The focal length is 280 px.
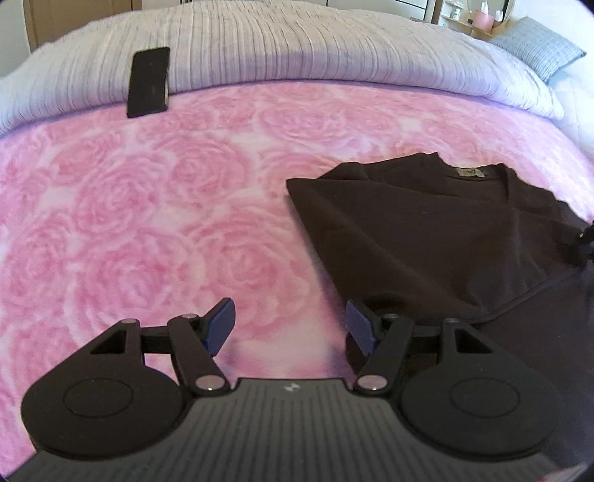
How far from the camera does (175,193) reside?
26.3 cm

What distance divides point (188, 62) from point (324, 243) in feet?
1.378

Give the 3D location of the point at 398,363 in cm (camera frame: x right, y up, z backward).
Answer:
(2.9, -3.4, -6.9)

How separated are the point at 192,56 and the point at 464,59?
0.677 metres

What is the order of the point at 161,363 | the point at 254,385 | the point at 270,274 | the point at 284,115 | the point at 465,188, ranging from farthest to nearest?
the point at 284,115
the point at 465,188
the point at 270,274
the point at 161,363
the point at 254,385

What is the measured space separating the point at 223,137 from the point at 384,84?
0.408 m

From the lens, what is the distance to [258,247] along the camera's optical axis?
233 mm

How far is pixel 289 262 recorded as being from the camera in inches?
8.91

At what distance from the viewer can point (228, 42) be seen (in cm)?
39.4

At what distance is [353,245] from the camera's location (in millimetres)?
206

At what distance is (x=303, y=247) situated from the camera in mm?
236

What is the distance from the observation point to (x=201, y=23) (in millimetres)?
390

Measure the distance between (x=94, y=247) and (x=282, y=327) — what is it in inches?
7.70

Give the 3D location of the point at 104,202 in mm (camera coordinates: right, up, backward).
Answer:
(-212, 47, -250)

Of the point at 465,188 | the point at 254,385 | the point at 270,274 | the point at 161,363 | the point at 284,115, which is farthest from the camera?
the point at 284,115

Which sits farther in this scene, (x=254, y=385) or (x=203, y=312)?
(x=203, y=312)

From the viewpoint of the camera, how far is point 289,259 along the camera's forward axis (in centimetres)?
22.8

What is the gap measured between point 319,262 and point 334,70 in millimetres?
432

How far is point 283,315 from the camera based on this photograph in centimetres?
19.9

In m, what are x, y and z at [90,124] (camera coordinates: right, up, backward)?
(-0.360, 0.211, -0.350)

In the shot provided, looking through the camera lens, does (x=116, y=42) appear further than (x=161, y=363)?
Yes

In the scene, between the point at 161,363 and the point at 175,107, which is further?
the point at 175,107

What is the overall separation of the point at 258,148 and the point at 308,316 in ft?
0.702
